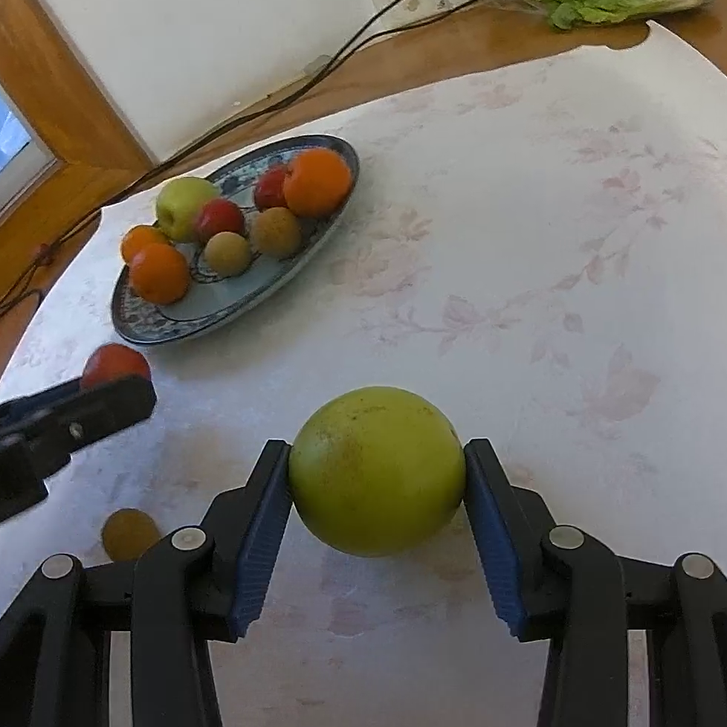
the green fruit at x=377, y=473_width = 43 millimetres.
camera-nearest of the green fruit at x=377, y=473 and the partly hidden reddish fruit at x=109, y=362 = The green fruit.
